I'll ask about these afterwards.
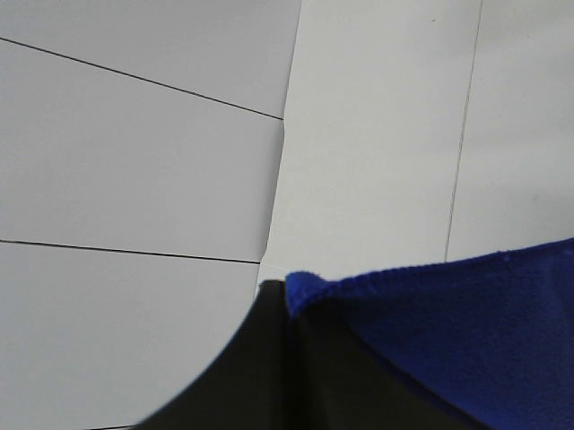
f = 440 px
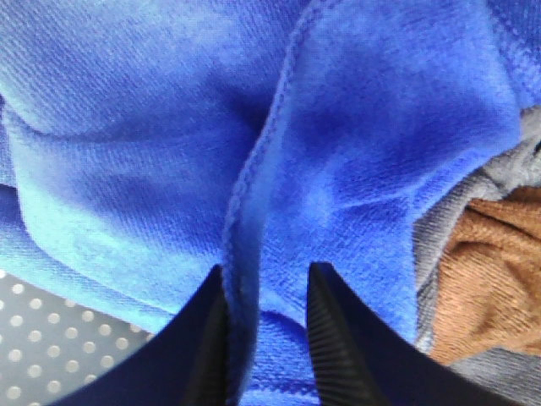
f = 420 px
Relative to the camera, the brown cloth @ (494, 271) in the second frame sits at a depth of 14 cm.
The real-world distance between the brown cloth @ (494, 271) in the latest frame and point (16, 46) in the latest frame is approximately 16 cm.
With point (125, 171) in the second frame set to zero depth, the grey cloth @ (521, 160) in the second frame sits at 2 cm.
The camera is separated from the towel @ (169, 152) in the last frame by 12 cm.
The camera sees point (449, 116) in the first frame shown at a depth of 73 cm.
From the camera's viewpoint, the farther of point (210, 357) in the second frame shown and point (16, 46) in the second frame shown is point (16, 46) in the second frame shown.
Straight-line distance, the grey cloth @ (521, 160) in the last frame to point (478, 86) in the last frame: 5 cm.
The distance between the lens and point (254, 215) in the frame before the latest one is 117 cm.
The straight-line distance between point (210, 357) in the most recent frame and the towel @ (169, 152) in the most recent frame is 7 cm.
